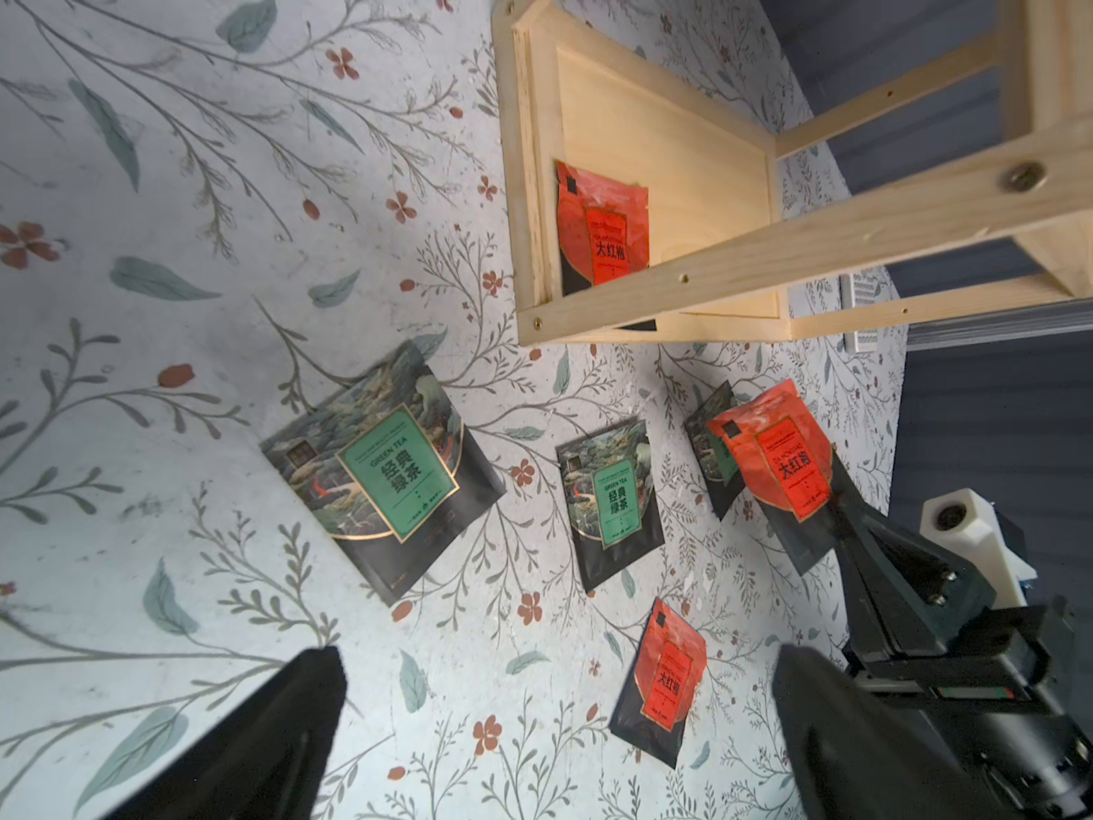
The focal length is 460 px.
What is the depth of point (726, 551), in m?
0.40
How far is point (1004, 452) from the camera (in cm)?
65.8
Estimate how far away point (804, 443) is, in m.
0.27
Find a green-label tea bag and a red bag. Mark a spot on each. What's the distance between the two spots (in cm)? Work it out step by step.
Green-label tea bag: pixel (615, 480), depth ≈ 30.6 cm
Red bag: pixel (769, 431), depth ≈ 26.1 cm
Offset across the image ≈ 8.8 cm
Depth offset = 30.6 - 26.1 = 4.5 cm
Distance = sqrt(offset across the image^2 + depth offset^2) = sqrt(8.8^2 + 4.5^2) = 9.9 cm
